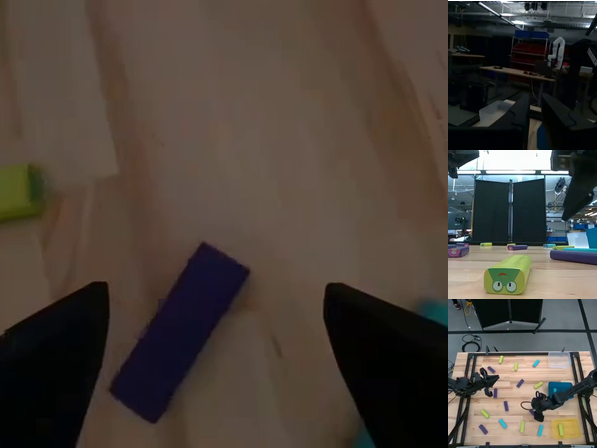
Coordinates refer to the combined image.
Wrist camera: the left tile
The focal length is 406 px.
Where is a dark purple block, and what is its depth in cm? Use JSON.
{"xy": [179, 330], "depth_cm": 16.9}
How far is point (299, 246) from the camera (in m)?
0.181
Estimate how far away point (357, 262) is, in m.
0.176
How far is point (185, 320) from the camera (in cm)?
16.9
